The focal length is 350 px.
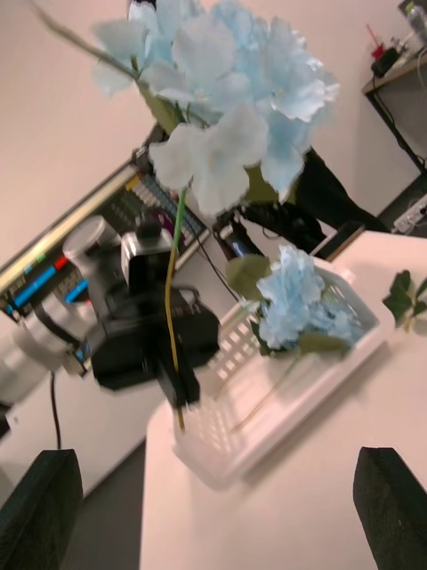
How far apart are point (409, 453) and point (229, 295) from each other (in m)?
1.975

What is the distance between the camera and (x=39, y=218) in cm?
207.7

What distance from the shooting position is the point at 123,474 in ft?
8.397

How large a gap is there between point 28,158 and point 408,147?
2.311 metres

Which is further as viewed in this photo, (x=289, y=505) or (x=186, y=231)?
(x=186, y=231)

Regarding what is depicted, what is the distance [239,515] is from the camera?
1.578 feet

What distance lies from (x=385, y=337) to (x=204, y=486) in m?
0.379

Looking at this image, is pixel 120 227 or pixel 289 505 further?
pixel 120 227

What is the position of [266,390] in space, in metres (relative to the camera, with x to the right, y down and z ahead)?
(0.102, 0.186, 0.623)

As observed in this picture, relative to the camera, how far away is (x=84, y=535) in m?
2.349

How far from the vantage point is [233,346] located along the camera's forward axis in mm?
735

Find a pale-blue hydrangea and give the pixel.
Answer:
(226,108)

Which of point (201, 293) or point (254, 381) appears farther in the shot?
point (201, 293)

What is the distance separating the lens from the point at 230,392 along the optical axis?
70.7cm

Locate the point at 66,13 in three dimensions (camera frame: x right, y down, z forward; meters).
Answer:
(-0.738, -1.409, 1.789)

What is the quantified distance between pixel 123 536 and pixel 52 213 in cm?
195.5

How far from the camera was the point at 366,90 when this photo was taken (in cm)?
205.5

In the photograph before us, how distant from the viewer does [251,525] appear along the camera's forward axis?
45.4cm
